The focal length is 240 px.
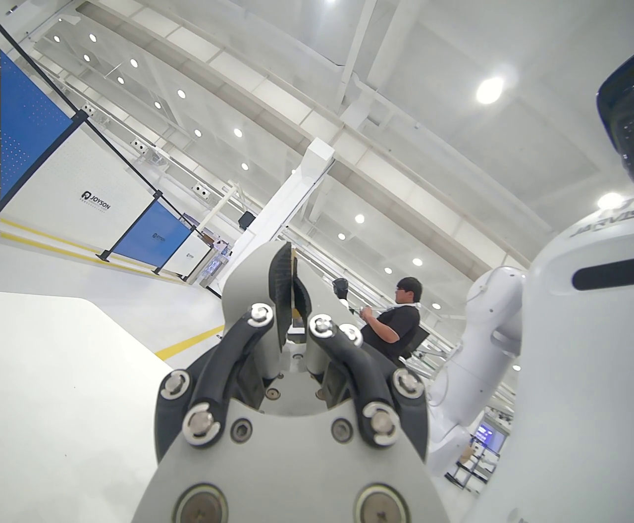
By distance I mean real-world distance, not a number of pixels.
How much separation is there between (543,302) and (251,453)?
38.2 cm

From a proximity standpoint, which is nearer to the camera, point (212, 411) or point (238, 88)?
point (212, 411)

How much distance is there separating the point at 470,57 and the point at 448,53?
334 millimetres

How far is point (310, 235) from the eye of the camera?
7460 mm

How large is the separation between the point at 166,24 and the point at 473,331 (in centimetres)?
884.1

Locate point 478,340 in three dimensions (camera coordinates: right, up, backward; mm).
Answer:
(369, -159, -472)

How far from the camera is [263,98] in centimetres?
555.1

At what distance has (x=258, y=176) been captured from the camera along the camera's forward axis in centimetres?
717.1

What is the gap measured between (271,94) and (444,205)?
485.4 centimetres

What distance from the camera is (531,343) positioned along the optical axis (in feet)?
0.912

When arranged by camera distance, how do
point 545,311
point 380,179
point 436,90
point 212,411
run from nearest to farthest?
point 212,411, point 545,311, point 436,90, point 380,179

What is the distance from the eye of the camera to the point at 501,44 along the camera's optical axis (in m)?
2.883

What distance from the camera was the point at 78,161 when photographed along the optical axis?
202.3 cm

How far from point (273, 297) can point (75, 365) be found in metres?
0.449

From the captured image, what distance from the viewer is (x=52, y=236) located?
86.33 inches

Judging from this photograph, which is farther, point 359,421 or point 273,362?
point 273,362

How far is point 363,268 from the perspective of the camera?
287.15 inches

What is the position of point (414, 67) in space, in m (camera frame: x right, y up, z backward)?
(1.945, 3.325, -3.800)

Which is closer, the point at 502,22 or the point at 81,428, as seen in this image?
the point at 81,428

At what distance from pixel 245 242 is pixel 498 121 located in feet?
17.408

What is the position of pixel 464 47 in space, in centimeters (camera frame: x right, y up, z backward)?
(243.1, 319.6, -319.6)

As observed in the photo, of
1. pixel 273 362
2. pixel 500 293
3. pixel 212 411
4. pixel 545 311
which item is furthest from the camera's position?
pixel 500 293

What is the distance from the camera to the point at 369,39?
3.757 meters
